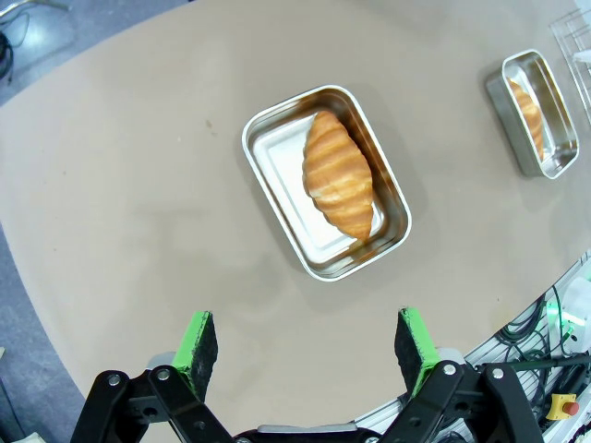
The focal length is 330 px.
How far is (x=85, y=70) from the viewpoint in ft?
1.086

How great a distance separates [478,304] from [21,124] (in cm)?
67.8

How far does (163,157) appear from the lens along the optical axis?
13.94 inches

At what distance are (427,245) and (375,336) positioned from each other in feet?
0.434

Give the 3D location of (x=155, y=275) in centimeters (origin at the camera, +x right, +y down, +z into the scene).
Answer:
(-16.0, 5.6, 36.0)

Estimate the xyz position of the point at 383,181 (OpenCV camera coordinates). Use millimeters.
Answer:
(94, -48, 347)

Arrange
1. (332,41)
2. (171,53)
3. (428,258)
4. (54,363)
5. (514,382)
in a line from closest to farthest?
(514,382)
(171,53)
(332,41)
(428,258)
(54,363)

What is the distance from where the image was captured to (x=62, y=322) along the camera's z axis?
1.129ft

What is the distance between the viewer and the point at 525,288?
17.16 inches

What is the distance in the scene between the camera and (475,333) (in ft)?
1.393

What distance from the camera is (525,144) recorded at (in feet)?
1.248

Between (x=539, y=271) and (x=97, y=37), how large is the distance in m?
1.622

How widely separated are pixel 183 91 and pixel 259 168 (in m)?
0.131

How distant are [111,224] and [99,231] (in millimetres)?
18

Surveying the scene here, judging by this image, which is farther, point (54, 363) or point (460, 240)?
point (54, 363)

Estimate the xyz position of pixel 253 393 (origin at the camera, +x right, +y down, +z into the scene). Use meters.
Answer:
(-0.053, 0.210, 0.384)

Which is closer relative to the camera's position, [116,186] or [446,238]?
[116,186]

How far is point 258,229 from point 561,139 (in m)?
0.500

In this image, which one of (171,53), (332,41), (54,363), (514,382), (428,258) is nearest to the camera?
(514,382)

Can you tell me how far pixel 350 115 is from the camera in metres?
0.335

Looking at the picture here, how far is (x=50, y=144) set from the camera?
331 millimetres

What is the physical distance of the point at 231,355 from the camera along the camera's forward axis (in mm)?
378
